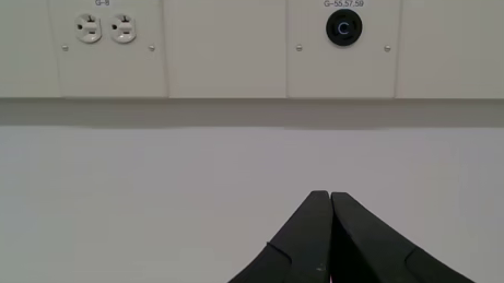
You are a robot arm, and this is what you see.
- Verify: width of the round socket at (x=343, y=26) > 8.7 cm?
- Nope
- Depth reading at the round socket at (x=343, y=26) in centimetres? Reply in plain English.
- The depth at the round socket at (x=343, y=26) is 46.9 cm.
